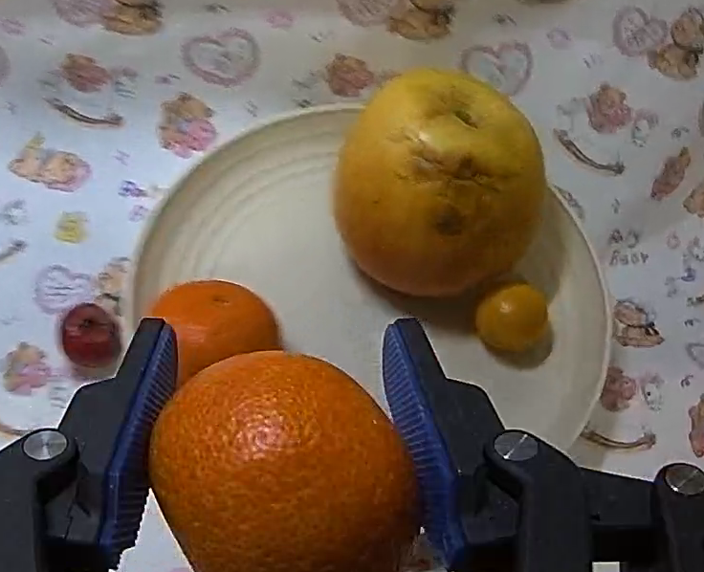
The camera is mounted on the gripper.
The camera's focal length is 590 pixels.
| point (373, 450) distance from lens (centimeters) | 8.4 |
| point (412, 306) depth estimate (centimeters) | 24.7 |
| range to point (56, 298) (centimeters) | 23.8 |
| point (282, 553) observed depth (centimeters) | 7.4 |
